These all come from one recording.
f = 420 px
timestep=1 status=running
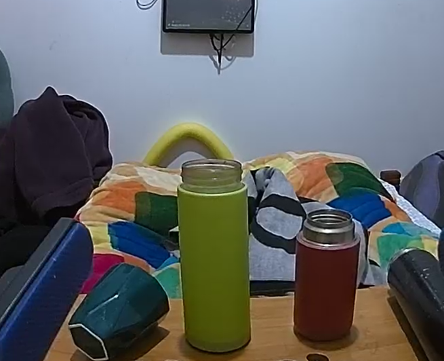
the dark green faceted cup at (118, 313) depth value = 0.36 m.
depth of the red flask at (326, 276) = 0.37 m.
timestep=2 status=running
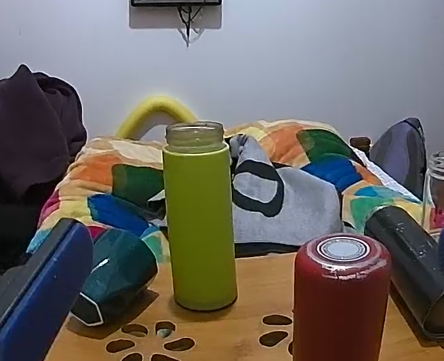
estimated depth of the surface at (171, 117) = 1.90 m.
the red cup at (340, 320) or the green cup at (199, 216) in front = The red cup.
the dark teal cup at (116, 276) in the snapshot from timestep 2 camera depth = 0.38 m.
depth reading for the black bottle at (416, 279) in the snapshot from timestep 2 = 0.34 m.
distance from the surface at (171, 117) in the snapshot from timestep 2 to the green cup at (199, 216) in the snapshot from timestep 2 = 1.57 m.
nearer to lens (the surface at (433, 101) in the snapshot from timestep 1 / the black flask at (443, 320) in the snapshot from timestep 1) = The black flask at (443, 320) in the snapshot from timestep 1.
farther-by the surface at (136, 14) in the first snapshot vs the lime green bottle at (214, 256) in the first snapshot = 1.38 m.
